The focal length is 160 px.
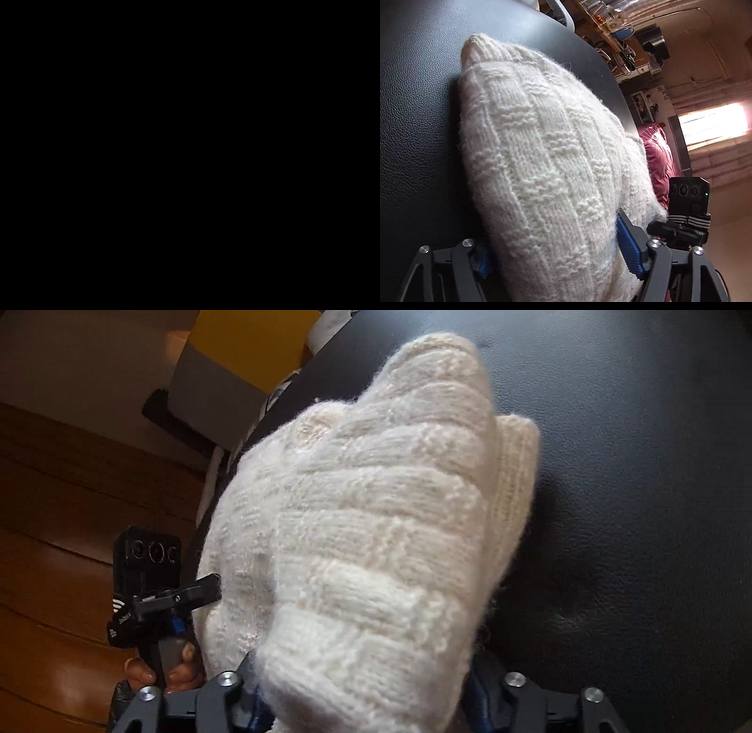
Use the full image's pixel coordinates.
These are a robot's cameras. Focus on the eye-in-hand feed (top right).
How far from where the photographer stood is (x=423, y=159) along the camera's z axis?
3.70 inches

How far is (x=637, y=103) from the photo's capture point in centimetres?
245.5

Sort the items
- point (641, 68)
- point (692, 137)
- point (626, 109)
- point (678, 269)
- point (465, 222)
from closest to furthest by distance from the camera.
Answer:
point (678, 269) < point (465, 222) < point (626, 109) < point (641, 68) < point (692, 137)

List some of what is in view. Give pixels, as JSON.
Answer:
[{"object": "cream knitted sweater", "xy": [540, 164]}, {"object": "cluttered shelf", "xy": [615, 39]}]

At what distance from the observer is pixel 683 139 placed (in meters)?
2.287

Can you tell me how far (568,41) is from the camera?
0.392 metres

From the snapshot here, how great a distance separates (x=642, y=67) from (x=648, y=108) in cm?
78.7

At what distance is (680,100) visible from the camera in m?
2.194

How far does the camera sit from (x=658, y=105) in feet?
7.844

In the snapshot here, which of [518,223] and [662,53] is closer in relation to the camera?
[518,223]

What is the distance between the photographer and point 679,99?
2195 mm

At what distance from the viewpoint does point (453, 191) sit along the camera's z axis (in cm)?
10.6

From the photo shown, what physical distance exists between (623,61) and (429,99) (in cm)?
174.0

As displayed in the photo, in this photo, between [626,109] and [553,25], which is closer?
[553,25]

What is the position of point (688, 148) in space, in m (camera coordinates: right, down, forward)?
(2.130, -0.098, 2.297)

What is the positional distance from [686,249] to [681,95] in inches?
114.84

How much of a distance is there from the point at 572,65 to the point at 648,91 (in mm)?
2599

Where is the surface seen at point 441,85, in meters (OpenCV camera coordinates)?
(-0.119, -0.067, 0.116)
